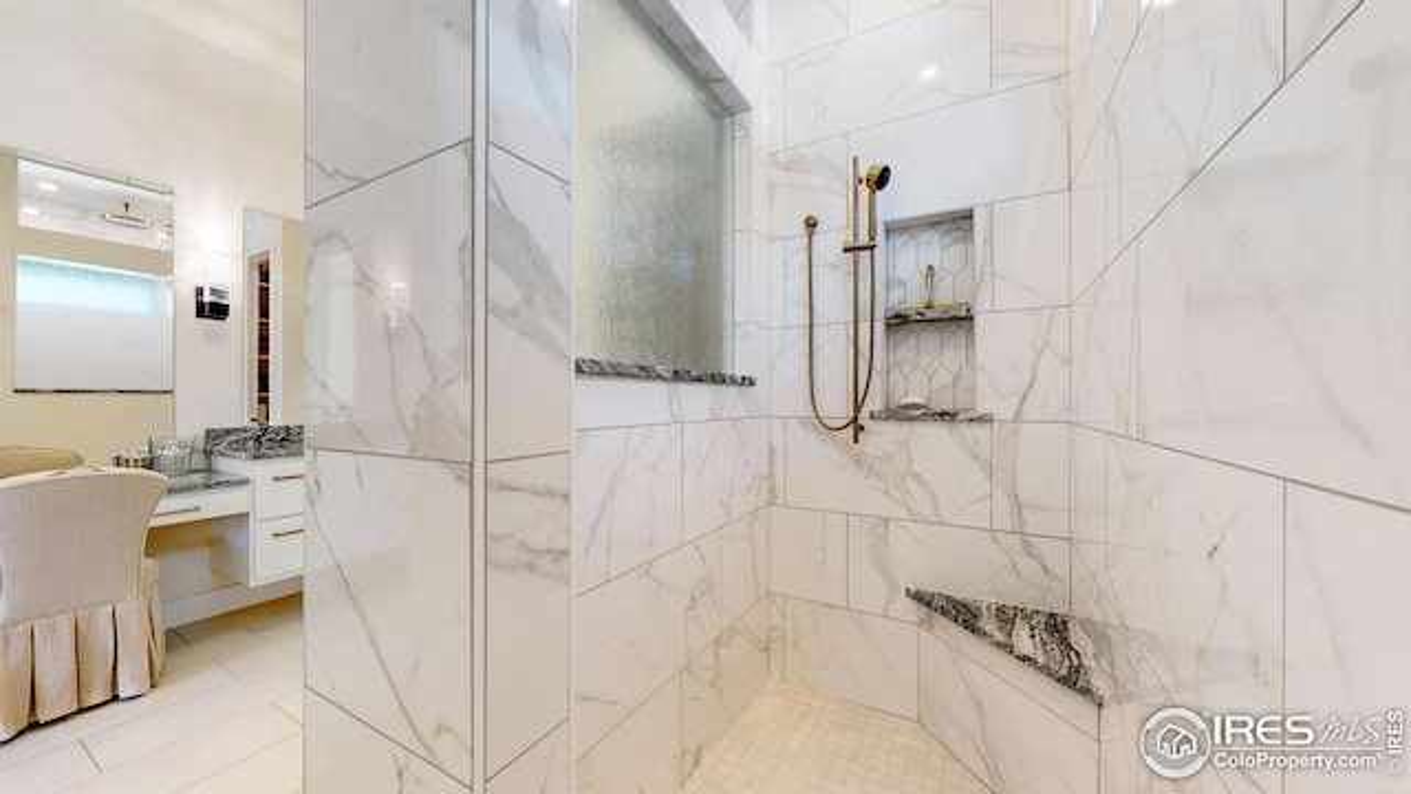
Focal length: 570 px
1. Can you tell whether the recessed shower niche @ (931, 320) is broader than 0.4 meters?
No
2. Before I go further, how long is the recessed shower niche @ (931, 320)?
Approximately 0.61 meters
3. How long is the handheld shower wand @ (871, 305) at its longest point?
Approximately 0.80 meters
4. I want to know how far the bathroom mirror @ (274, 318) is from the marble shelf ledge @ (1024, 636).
Approximately 3.01 meters
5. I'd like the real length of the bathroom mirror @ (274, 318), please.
Approximately 0.91 meters
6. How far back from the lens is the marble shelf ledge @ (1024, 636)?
Approximately 1.40 meters
